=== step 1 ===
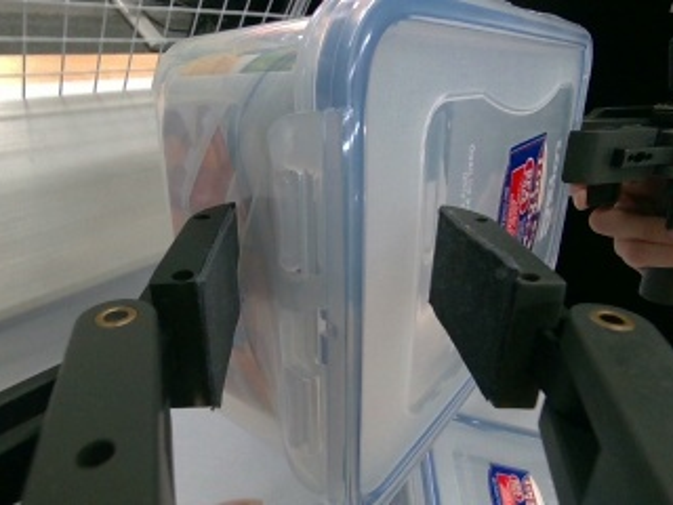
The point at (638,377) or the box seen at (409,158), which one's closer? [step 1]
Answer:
It's the point at (638,377).
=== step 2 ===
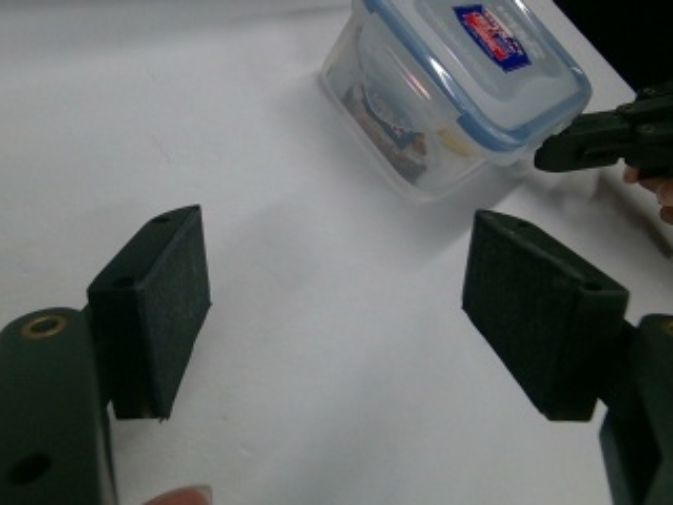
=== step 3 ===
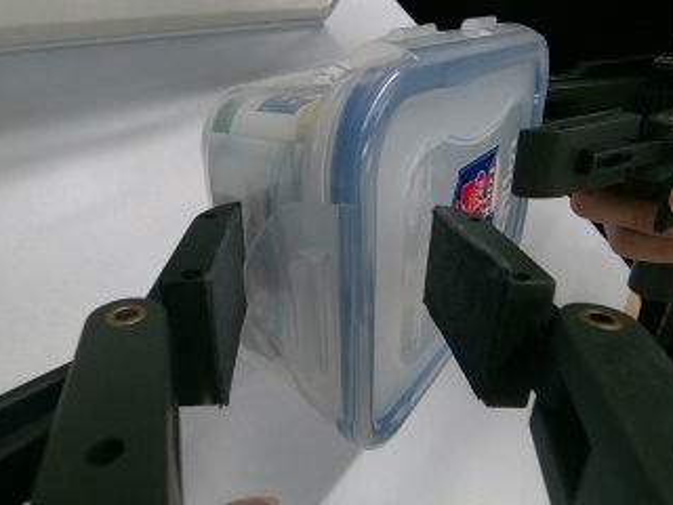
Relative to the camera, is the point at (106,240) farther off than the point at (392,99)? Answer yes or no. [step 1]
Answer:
Yes
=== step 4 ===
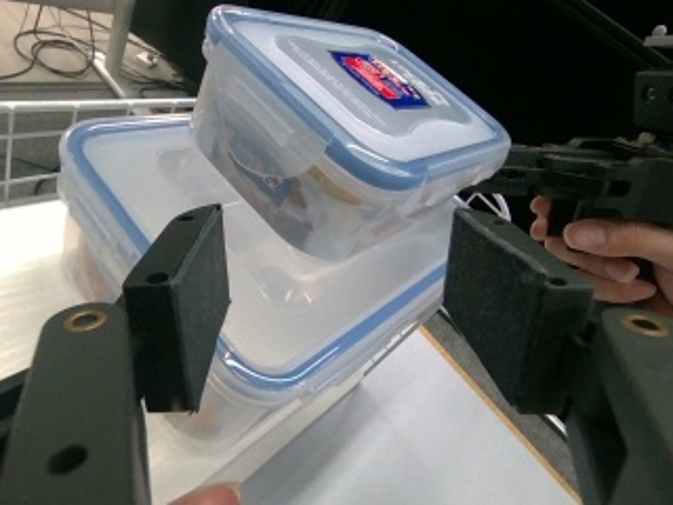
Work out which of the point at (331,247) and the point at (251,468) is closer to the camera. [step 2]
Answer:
That would be the point at (251,468).
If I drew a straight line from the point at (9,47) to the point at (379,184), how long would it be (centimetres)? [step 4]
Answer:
The distance is about 203.8 cm.
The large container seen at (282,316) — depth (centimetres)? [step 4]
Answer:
14.9 cm or so.
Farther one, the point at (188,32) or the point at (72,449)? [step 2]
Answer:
the point at (188,32)
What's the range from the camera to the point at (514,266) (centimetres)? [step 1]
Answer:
That's 8.3 cm.
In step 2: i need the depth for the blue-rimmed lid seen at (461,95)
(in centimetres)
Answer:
16.6 cm.
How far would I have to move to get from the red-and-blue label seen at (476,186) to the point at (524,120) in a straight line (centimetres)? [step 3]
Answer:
Roughly 4.1 cm in a straight line.
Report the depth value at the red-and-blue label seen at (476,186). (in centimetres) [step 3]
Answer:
That's 15.8 cm.
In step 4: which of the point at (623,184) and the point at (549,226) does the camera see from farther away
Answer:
The point at (549,226) is further.
